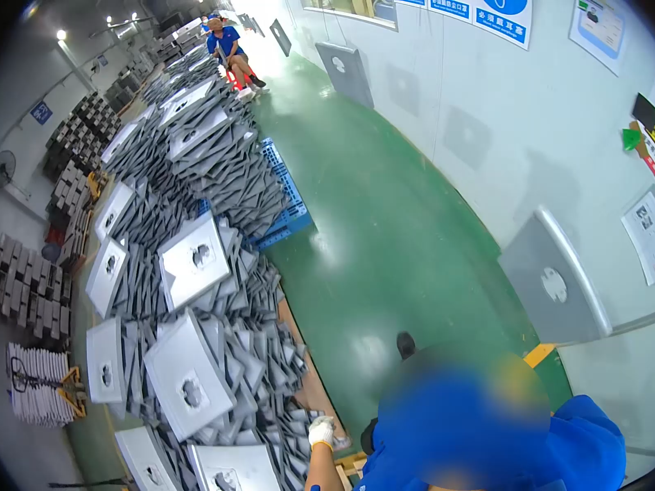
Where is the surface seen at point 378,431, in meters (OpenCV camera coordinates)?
(0.167, 0.612, 0.656)

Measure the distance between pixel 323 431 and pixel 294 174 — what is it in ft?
5.823

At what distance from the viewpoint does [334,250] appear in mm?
1626

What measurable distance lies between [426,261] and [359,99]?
99.9 centimetres

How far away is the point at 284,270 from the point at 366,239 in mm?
565

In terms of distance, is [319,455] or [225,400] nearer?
[319,455]

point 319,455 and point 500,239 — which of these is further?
point 500,239

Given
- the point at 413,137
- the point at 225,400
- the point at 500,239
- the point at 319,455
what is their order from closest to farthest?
the point at 319,455
the point at 225,400
the point at 500,239
the point at 413,137

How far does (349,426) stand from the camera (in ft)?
3.459

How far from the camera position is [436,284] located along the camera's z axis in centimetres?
138.2

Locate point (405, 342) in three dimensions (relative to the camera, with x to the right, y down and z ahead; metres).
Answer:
(0.414, 0.511, 1.223)

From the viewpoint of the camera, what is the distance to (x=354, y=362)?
4.028ft

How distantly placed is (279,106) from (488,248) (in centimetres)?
226.3

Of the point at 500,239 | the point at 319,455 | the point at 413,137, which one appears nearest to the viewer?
the point at 319,455

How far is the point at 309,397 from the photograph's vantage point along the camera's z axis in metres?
1.159

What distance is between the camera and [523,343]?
1.040 m

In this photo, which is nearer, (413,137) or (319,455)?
(319,455)

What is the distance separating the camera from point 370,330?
1330 mm

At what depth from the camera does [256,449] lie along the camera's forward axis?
1.849 feet

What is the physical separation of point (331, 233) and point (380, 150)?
0.733 meters

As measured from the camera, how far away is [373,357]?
47.07 inches

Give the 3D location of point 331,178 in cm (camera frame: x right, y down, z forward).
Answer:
(2.7, -49.4, 181.6)

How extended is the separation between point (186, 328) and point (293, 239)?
1.081m
